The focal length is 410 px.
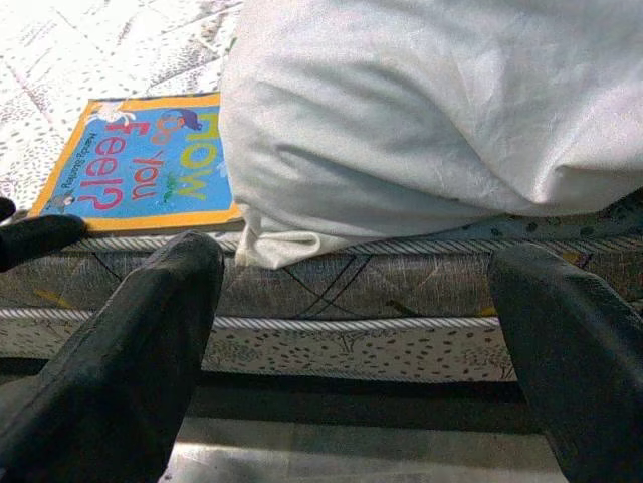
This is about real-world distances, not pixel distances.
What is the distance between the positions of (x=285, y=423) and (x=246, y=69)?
0.538 meters

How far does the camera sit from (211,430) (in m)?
0.641

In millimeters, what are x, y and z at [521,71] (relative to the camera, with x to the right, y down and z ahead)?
(89, -74, 184)

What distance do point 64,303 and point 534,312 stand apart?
39.1 cm

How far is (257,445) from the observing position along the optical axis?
62.0cm

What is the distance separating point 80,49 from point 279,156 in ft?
1.453

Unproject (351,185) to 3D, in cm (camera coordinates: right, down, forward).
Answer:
(1.7, -3.1, 24.3)

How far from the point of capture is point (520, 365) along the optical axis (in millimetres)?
89

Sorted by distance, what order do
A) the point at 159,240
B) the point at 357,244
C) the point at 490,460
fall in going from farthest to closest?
1. the point at 490,460
2. the point at 159,240
3. the point at 357,244

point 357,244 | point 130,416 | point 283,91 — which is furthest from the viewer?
point 357,244

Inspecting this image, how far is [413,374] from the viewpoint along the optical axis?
415 millimetres

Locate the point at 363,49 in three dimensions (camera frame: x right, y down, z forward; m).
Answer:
(0.021, -0.096, 0.210)

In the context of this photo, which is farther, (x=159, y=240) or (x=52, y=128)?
(x=52, y=128)

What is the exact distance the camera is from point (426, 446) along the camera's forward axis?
1.935 ft

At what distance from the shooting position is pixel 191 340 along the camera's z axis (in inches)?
3.09

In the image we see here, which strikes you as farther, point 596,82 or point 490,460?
point 490,460

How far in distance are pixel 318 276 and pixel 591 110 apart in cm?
18.6

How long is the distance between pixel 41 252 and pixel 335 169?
22.6 centimetres

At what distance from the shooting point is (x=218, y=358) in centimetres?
43.0

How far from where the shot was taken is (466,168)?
20.9 cm

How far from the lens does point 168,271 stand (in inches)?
2.87

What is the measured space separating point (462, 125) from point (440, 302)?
146 mm

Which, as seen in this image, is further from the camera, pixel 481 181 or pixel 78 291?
pixel 78 291
